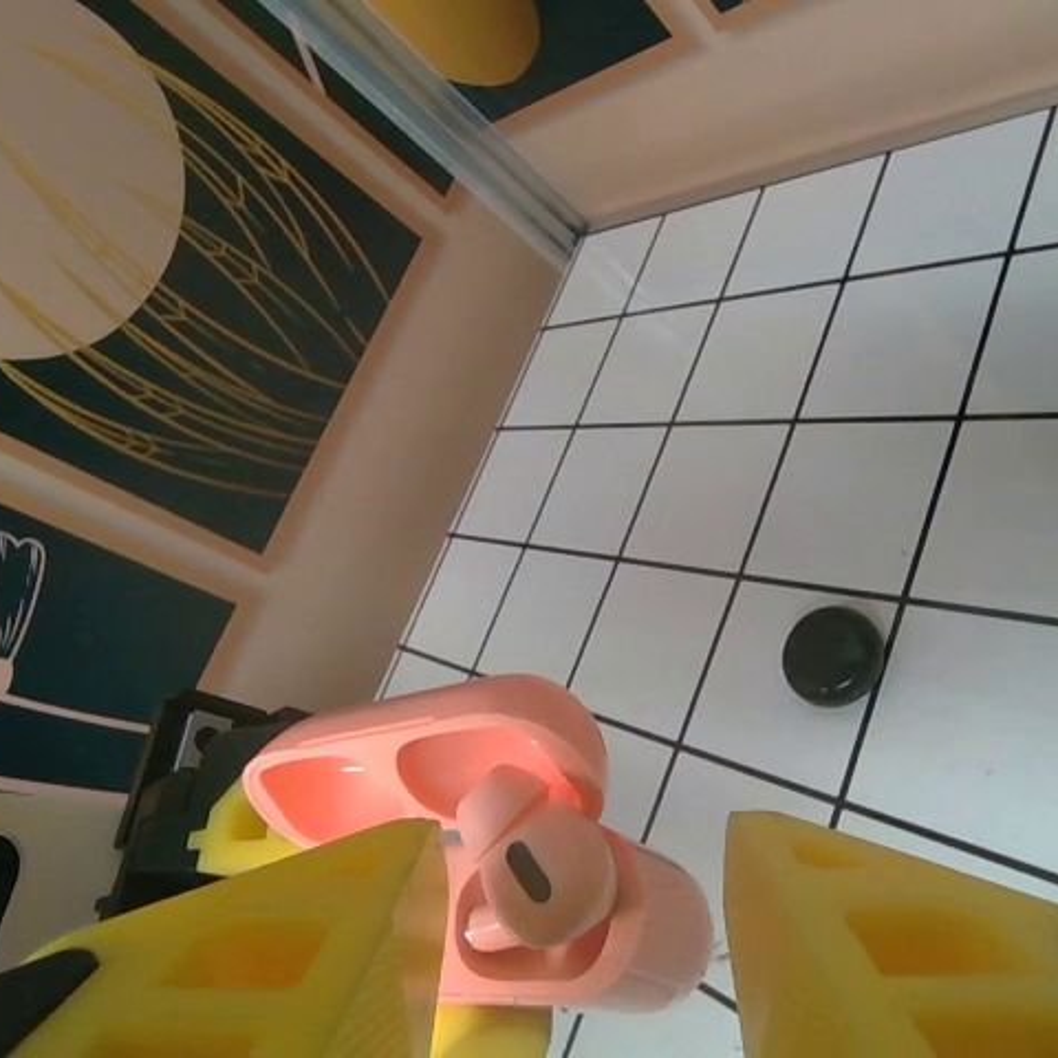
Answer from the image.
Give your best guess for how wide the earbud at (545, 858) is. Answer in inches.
0.6 inches.

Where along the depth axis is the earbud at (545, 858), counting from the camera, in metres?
0.096 metres.

